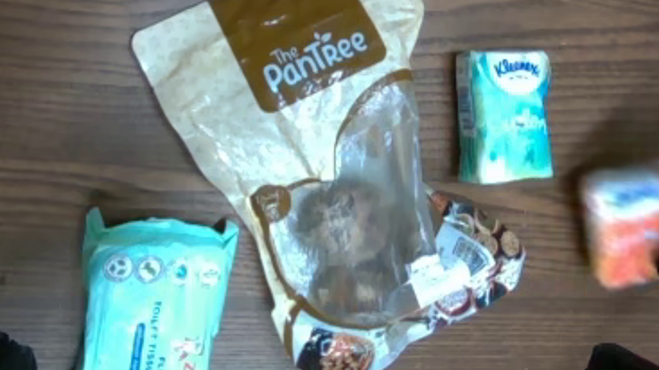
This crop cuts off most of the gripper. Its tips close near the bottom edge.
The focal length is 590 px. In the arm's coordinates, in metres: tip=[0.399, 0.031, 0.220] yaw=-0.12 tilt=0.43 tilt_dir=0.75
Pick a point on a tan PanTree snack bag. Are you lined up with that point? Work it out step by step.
Tan PanTree snack bag: pixel (273, 63)
Going straight down, the gripper lands at: (179, 169)
Offset right in the picture: about 0.044 m
Offset up in the picture: about 0.056 m
Picture right, in the arm's axes = (cos(yaw), sin(yaw)) = (cos(-0.12), sin(-0.12)) = (0.993, -0.120)
Picture up, in the arm's axes = (-sin(yaw), cos(yaw)) = (0.120, 0.993)
Move = offset right * picture right + offset up * picture up = 0.044 * (0.993, -0.120) + 0.056 * (0.120, 0.993) = (0.050, 0.050) m
New position = tip + move = (0.399, 0.031) + (0.050, 0.050) = (0.449, 0.081) m
Distance to move = sqrt(0.050^2 + 0.050^2) = 0.071 m
Lined up (within 0.02 m)? 0.071 >= 0.02, so no
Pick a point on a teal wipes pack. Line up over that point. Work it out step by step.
Teal wipes pack: pixel (158, 261)
Going straight down, the gripper lands at: (179, 169)
Offset right in the picture: about -0.012 m
Offset up in the picture: about -0.043 m
Picture right, in the arm's axes = (cos(yaw), sin(yaw)) = (cos(-0.12), sin(-0.12)) = (0.993, -0.120)
Picture up, in the arm's axes = (-sin(yaw), cos(yaw)) = (0.120, 0.993)
Move = offset right * picture right + offset up * picture up = -0.012 * (0.993, -0.120) + (-0.043) * (0.120, 0.993) = (-0.017, -0.041) m
New position = tip + move = (0.399, 0.031) + (-0.017, -0.041) = (0.382, -0.010) m
Distance to move = sqrt((-0.017)^2 + (-0.041)^2) = 0.044 m
Already lined up (within 0.02 m)? 0.044 >= 0.02, so no
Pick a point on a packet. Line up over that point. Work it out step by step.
Packet: pixel (501, 78)
Going straight down, the gripper lands at: (179, 169)
Offset right in the picture: about 0.174 m
Offset up in the picture: about 0.050 m
Picture right, in the arm's axes = (cos(yaw), sin(yaw)) = (cos(-0.12), sin(-0.12)) = (0.993, -0.120)
Picture up, in the arm's axes = (-sin(yaw), cos(yaw)) = (0.120, 0.993)
Move = offset right * picture right + offset up * picture up = 0.174 * (0.993, -0.120) + 0.050 * (0.120, 0.993) = (0.179, 0.029) m
New position = tip + move = (0.399, 0.031) + (0.179, 0.029) = (0.578, 0.060) m
Distance to move = sqrt(0.179^2 + 0.029^2) = 0.181 m
Already lined up (within 0.02 m)? 0.181 >= 0.02, so no
